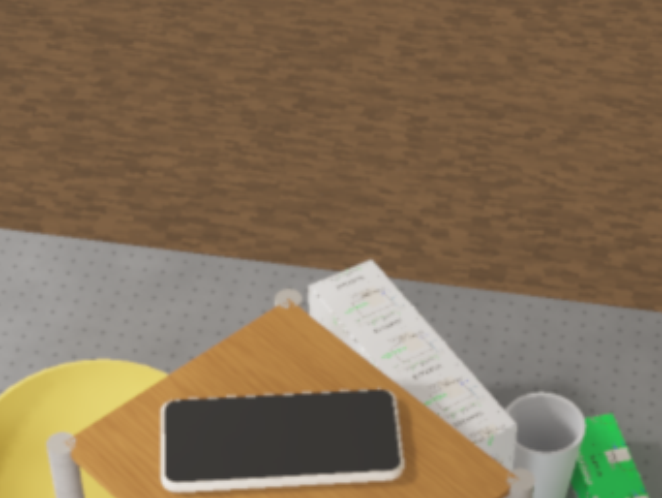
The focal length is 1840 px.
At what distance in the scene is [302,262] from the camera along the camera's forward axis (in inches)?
107.65

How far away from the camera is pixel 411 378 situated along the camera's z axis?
1.391 metres

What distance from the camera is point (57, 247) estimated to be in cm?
173.1

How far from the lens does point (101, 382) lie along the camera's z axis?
1.547 metres

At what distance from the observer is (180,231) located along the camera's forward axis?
2784 millimetres

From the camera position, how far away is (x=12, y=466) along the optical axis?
1.512 meters

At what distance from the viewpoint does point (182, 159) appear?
9.528ft

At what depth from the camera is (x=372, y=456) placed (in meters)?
1.214

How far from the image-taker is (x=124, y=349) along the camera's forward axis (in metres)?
1.635
